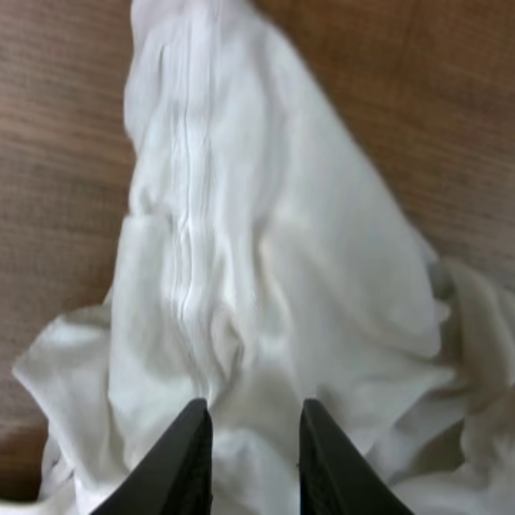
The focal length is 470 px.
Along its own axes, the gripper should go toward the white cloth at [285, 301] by 0.3 inches to the right and 0.2 inches up.
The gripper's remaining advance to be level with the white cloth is 1.6 inches.
